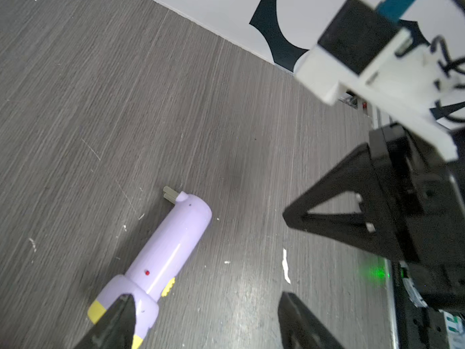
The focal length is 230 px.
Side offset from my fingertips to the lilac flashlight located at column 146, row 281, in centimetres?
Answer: left: 4.3
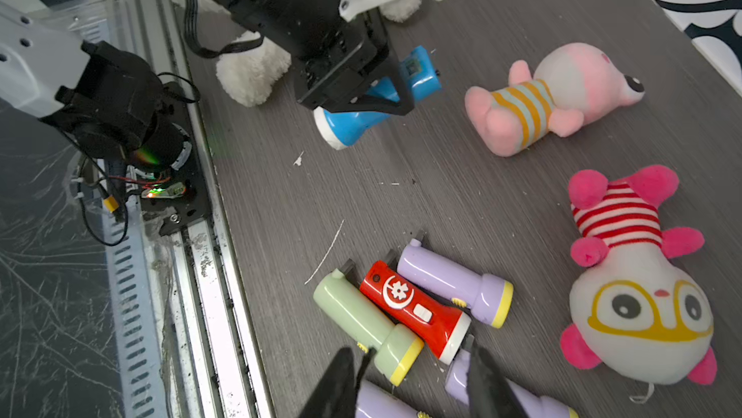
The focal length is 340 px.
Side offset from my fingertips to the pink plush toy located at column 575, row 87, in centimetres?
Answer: right: 17.3
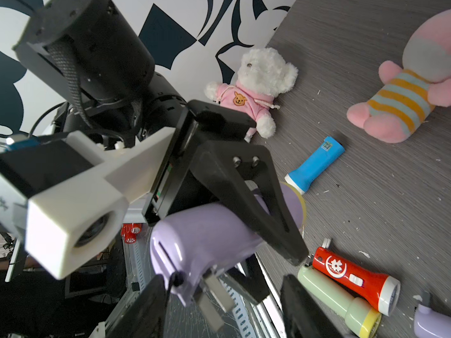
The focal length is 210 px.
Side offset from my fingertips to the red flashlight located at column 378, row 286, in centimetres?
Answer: right: 20.5
